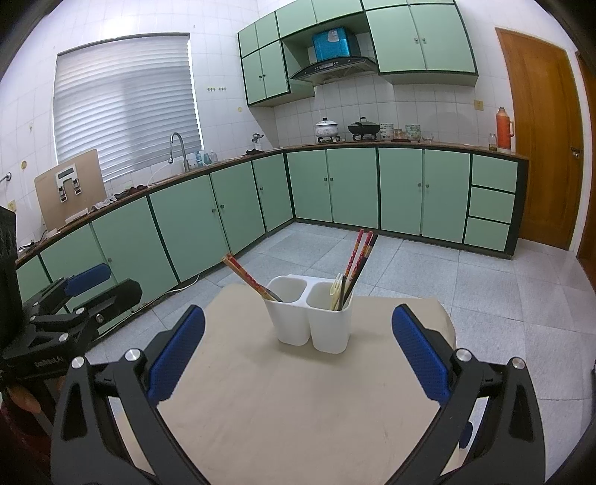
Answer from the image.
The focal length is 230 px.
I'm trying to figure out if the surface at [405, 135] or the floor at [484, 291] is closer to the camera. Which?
floor at [484, 291]
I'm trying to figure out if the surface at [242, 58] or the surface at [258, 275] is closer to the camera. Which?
surface at [258, 275]
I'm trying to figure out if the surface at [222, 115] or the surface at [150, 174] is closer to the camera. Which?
surface at [150, 174]
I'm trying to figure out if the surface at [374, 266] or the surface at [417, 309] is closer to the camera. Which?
surface at [417, 309]
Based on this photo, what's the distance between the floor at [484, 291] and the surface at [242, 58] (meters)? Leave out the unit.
3.13
